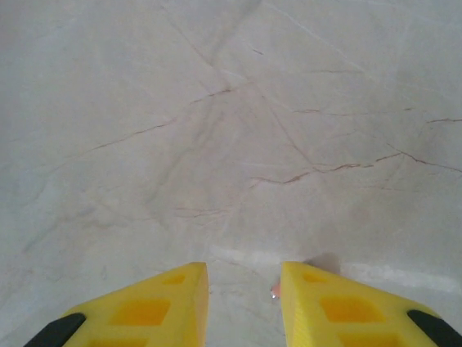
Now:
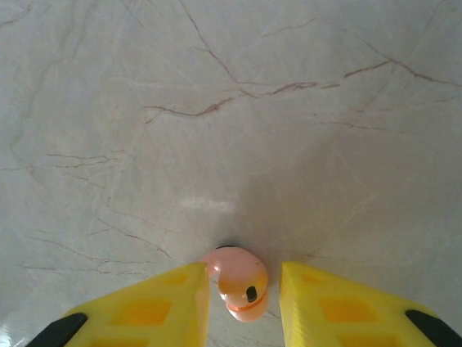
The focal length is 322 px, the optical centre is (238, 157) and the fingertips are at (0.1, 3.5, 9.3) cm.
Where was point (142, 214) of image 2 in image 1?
[243, 247]
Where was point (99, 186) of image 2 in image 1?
[212, 229]
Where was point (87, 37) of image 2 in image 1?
[214, 136]
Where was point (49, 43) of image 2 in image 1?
[186, 139]
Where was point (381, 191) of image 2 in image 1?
[403, 227]
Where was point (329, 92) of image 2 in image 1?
[368, 169]
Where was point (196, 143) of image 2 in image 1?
[284, 200]
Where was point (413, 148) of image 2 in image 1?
[419, 200]
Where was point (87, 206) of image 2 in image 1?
[201, 244]
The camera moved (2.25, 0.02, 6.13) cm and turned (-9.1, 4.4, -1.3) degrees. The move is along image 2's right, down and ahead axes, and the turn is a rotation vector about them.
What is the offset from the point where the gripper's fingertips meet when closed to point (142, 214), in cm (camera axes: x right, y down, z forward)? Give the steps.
In image 1: (243, 247)
Lens distortion: small
Without the rotation = (243, 247) rotated by (9.1, -4.4, 1.3) degrees = (217, 194)
Shift in x = 217 - 142 = 75 px
Pixels from centre = 217 - 238 = -21 px
Depth = (focal length * move right - pixels from centre * move ahead) / shift = (322 * 2.25 - (-21) * 6.13) / 75 = (724.5 - (-128.73)) / 75 = 853.23 / 75 = 11.4 cm
Right of the camera = (x - centre x) * depth / focal length = (142 - 238) * 11.4 / 322 = -3.4 cm
Down from the camera = (y - centre y) * depth / focal length = (214 - 157) * 11.4 / 322 = 2.0 cm
From the fingertips = (right, down, depth) - fingertips = (-3.4, 2.0, 11.4) - (0.1, 3.5, 9.3) = (-3.5, -1.5, 2.1) cm
Between the fingers? no
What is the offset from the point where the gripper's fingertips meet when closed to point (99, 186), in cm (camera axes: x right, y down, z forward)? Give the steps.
In image 1: (212, 229)
Lens distortion: small
Without the rotation = (212, 229) rotated by (9.1, -4.4, 1.3) degrees = (187, 176)
Shift in x = 187 - 99 = 88 px
Pixels from centre = 187 - 238 = -51 px
Depth = (focal length * move right - pixels from centre * move ahead) / shift = (322 * 2.25 - (-51) * 6.13) / 88 = (724.5 - (-312.63)) / 88 = 1037.13 / 88 = 11.8 cm
Right of the camera = (x - centre x) * depth / focal length = (99 - 238) * 11.8 / 322 = -5.1 cm
Down from the camera = (y - centre y) * depth / focal length = (186 - 157) * 11.8 / 322 = 1.1 cm
From the fingertips = (right, down, depth) - fingertips = (-5.1, 1.1, 11.8) - (0.1, 3.5, 9.3) = (-5.2, -2.4, 2.5) cm
Between the fingers? no
